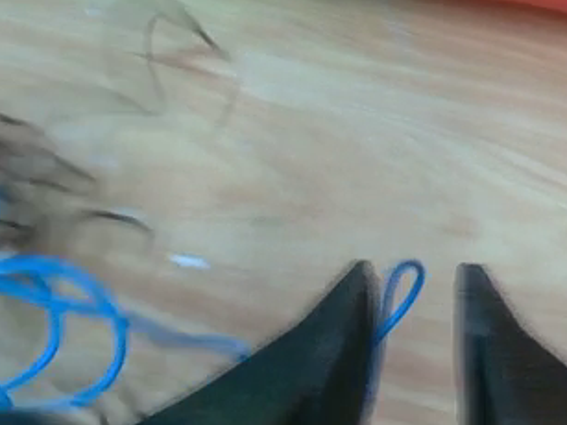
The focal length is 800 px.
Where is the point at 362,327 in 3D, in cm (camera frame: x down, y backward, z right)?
(1.7, -11.5, 1.2)

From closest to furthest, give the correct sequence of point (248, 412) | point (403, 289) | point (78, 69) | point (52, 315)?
point (248, 412) < point (403, 289) < point (52, 315) < point (78, 69)

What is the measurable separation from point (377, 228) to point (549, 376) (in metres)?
0.161

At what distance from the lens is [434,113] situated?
0.256m

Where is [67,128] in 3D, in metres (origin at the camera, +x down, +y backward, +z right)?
(-0.028, -0.280, -0.069)

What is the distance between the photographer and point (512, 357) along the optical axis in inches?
3.70

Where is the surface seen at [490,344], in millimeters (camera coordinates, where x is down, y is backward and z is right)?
(17, -99, 26)

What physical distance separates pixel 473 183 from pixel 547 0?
6.1 cm

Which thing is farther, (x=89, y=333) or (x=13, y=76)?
(x=13, y=76)

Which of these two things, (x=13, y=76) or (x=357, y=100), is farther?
(x=13, y=76)

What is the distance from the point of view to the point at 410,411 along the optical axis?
9.07 inches

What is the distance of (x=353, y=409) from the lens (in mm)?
101

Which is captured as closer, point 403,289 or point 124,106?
point 403,289

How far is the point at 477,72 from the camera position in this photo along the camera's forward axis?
257mm

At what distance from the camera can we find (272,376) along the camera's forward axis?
0.094m

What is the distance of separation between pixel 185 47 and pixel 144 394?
114 millimetres

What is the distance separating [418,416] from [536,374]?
0.147 metres

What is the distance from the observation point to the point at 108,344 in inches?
10.03

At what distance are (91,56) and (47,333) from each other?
9.3cm

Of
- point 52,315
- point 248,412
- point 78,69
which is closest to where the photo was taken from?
point 248,412

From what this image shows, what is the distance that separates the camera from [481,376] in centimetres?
9.1

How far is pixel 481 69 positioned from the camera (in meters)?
0.257

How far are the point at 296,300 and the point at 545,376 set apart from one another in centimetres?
16.1
